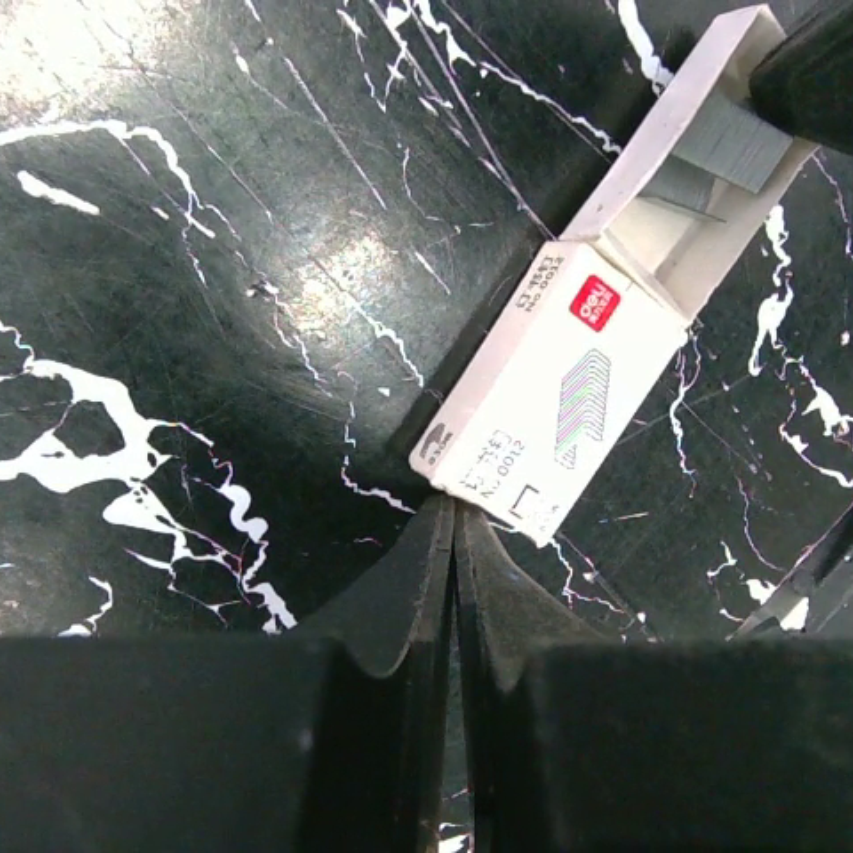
length (the white staple box)	94 mm.
depth at the white staple box	131 mm.
